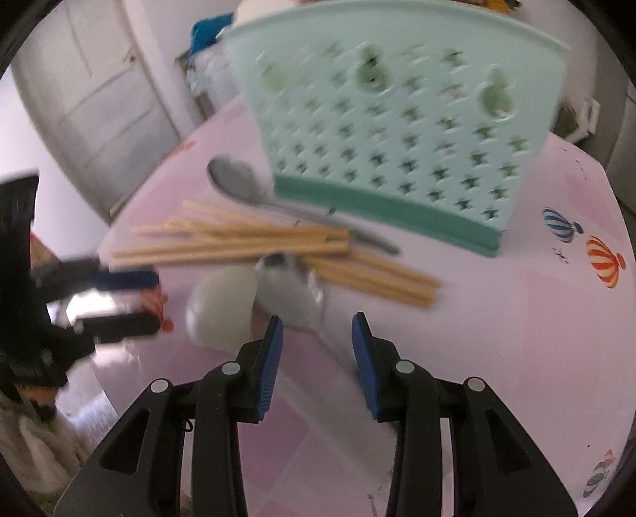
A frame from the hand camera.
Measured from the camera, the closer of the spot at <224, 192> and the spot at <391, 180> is the spot at <391, 180>.
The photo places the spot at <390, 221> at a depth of 0.18 m.
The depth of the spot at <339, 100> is 0.12 m.
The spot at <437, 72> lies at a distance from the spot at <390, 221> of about 0.11 m.
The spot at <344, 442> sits 0.10 m from the camera.
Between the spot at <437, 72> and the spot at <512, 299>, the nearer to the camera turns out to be the spot at <437, 72>.
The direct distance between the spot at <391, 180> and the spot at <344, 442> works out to 0.16 m.
